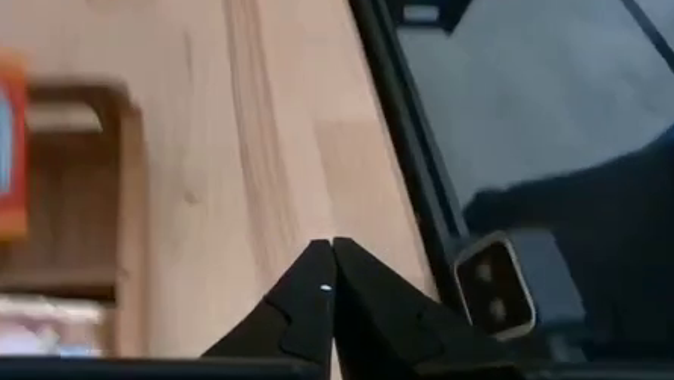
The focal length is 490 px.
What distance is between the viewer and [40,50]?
27.9 cm

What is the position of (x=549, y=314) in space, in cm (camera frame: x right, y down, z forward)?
(8.5, 5.0, 21.0)

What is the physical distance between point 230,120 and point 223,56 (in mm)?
53

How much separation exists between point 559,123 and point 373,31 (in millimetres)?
1378

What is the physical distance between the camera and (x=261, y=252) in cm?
25.1

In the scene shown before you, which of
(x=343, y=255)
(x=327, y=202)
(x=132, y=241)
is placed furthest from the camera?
(x=327, y=202)

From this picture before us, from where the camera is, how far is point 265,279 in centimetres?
24.4

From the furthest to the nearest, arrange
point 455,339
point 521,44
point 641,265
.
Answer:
point 521,44, point 641,265, point 455,339

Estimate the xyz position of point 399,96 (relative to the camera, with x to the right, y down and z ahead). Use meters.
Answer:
(0.039, -0.061, 0.326)

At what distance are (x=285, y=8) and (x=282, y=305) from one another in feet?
1.041

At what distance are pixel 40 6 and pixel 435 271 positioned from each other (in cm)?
29.6

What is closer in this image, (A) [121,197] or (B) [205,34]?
(A) [121,197]

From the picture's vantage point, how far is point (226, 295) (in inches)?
9.23

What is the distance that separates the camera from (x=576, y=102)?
1635 millimetres

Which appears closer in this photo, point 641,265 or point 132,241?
point 132,241

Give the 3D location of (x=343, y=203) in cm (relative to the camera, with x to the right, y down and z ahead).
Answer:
(0.2, 0.8, 27.8)

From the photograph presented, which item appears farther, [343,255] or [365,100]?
[365,100]

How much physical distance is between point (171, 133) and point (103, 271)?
0.113 meters

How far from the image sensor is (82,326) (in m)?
0.170

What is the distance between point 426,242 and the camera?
280 millimetres

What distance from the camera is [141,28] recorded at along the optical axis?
308 millimetres

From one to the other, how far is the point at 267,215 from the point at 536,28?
1800mm

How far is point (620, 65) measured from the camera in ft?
5.874
